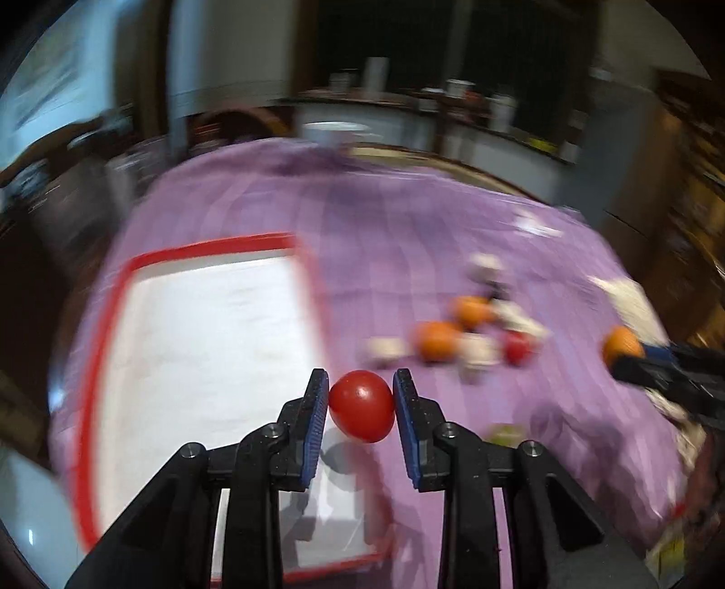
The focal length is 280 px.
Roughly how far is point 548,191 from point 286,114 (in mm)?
1754

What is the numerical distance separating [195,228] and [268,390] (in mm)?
242

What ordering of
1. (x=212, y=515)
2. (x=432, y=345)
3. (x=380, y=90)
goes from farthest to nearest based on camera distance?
(x=380, y=90), (x=432, y=345), (x=212, y=515)

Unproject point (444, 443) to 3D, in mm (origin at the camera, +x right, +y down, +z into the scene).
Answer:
(25, 41, 73)

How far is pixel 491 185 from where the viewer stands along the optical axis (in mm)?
728

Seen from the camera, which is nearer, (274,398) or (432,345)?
(274,398)

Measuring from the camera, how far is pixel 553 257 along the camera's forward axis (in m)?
0.38

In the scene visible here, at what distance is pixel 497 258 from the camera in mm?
357

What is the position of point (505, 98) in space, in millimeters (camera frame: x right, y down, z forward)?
(868, -1235, 1158)

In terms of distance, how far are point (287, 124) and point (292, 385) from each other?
1.63 m

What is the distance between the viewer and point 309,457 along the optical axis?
0.07m

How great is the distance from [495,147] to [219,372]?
179.0cm

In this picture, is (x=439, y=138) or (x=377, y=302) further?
(x=439, y=138)

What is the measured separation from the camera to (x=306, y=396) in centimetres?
10.0

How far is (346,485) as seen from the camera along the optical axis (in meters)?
0.15

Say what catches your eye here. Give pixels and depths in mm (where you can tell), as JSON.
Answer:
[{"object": "red-rimmed white tray", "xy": [113, 313]}, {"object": "red tomato", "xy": [361, 406], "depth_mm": 109}]

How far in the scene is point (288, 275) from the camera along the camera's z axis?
0.925 feet

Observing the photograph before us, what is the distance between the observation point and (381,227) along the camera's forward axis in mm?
372
